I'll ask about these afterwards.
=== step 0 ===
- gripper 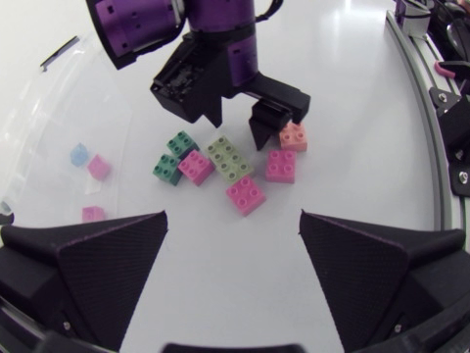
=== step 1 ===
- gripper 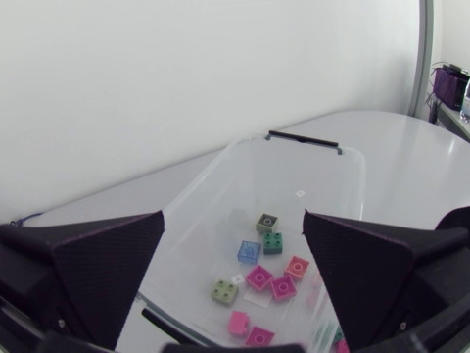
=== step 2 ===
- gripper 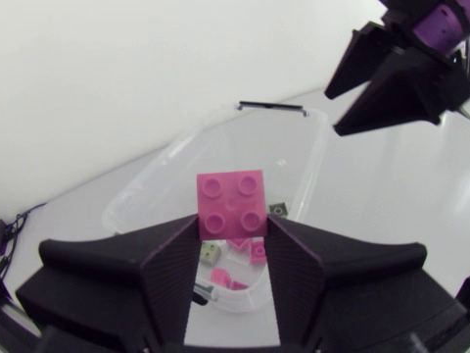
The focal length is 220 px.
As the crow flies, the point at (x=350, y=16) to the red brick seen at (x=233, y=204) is 101.6 cm.
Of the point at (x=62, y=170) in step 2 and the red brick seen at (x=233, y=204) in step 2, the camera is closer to the red brick seen at (x=233, y=204) in step 2.
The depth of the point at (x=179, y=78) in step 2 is 54.8 cm.
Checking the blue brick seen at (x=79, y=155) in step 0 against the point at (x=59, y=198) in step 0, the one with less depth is the point at (x=59, y=198) in step 0.
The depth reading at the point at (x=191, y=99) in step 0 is 15.4 cm.
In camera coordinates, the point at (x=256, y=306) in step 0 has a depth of 20.1 cm.
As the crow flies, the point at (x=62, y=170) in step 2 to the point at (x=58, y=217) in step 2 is 14.0 cm.
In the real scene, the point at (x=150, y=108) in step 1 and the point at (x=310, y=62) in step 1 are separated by 51.6 cm, point to point.
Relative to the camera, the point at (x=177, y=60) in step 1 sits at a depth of 46.1 cm.
